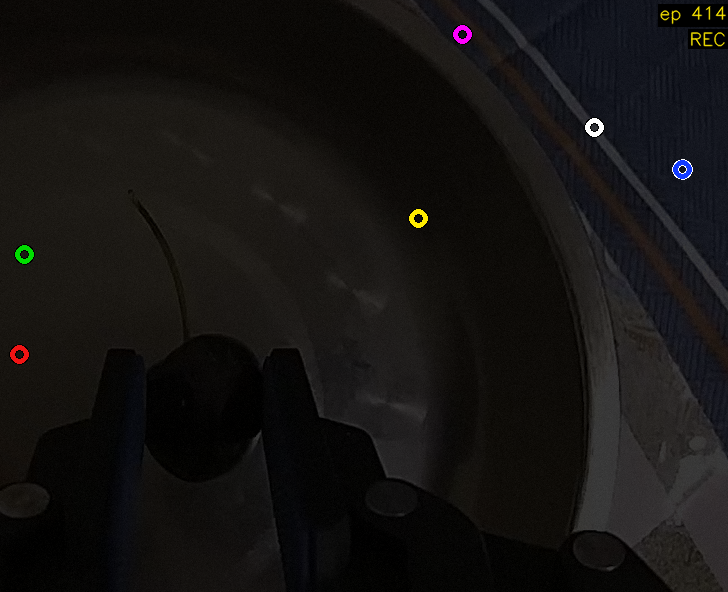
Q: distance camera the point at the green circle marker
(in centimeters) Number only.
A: 16
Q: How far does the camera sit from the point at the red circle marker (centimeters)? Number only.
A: 16
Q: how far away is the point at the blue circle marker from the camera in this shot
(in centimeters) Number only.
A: 18
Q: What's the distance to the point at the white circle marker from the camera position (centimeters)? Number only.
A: 18
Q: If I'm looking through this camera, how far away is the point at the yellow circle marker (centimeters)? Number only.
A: 16
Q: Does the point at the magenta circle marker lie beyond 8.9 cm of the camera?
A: yes
